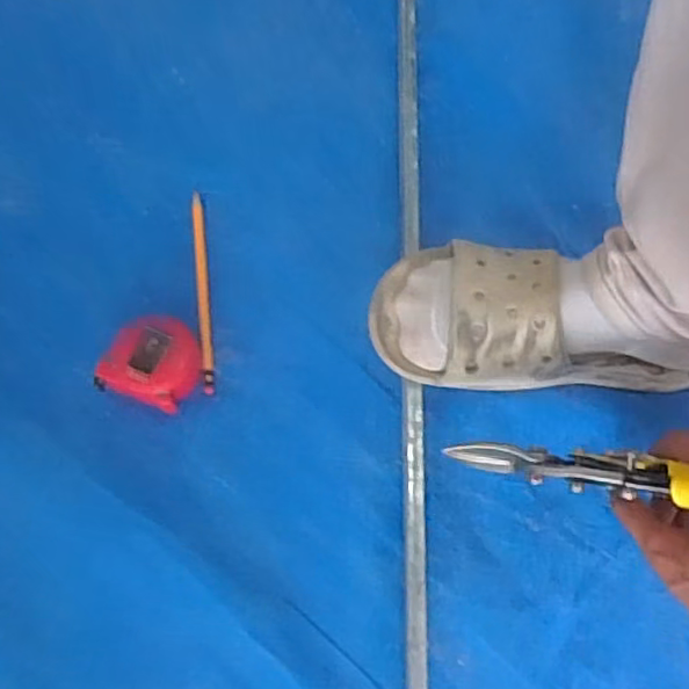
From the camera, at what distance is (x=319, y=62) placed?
0.656 m

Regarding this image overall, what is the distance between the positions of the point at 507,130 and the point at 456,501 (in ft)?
1.119

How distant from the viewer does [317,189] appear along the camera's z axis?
59.9 cm

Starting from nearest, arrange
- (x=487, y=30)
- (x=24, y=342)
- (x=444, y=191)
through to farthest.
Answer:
(x=24, y=342), (x=444, y=191), (x=487, y=30)

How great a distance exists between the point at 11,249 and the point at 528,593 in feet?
1.554

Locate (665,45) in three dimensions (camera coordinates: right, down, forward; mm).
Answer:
(156, -145, 341)

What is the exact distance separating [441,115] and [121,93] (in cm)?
28.9

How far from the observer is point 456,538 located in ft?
1.632

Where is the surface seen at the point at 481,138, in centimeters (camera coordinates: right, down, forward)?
(12.4, -18.5, 63.1)

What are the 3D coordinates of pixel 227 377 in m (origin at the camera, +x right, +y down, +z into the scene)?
(-0.089, 0.025, 0.533)

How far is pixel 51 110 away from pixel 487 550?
1.714ft

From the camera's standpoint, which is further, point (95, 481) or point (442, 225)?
point (442, 225)

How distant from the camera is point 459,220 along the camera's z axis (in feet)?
1.924

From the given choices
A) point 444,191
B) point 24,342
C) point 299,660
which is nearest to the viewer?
point 299,660

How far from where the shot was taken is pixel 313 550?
0.489 m

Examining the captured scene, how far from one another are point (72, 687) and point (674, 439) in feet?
1.393

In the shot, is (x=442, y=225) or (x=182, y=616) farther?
(x=442, y=225)

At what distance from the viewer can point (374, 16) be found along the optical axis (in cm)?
68.4

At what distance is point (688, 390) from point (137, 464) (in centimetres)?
41.6

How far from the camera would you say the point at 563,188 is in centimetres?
60.9

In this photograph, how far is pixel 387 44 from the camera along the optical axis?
0.670 metres

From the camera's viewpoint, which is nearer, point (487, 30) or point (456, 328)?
point (456, 328)

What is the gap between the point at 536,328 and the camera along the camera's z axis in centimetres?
47.1
